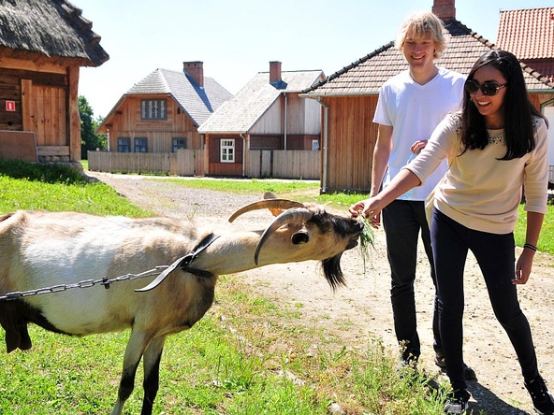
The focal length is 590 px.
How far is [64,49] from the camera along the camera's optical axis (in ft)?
51.0

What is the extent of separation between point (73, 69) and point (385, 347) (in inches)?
568

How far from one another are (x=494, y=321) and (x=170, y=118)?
112 ft

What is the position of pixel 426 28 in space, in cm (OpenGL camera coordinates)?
(103, 124, -407)

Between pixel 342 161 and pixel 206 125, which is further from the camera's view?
pixel 206 125

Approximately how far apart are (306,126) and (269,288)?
29.2m

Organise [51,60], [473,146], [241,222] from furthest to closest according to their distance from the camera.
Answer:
[51,60]
[241,222]
[473,146]

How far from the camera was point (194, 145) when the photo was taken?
124 feet

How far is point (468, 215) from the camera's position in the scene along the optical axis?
3700 millimetres

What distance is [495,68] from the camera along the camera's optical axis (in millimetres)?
3406

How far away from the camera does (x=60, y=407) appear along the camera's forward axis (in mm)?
3907

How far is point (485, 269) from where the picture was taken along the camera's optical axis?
3762mm

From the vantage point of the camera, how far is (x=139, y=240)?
12.1ft

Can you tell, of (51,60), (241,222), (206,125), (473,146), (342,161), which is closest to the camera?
(473,146)

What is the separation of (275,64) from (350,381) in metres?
34.2

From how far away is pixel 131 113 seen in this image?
128ft

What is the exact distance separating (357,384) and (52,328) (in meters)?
2.06

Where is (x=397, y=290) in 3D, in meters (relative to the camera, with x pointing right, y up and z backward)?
(0.91, -0.63, -4.45)

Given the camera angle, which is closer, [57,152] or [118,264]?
[118,264]

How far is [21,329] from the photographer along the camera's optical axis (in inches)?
150

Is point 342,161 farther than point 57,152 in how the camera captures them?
Yes

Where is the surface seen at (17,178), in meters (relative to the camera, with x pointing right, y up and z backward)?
(-5.63, 0.64, -12.94)

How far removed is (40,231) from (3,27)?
1263 centimetres
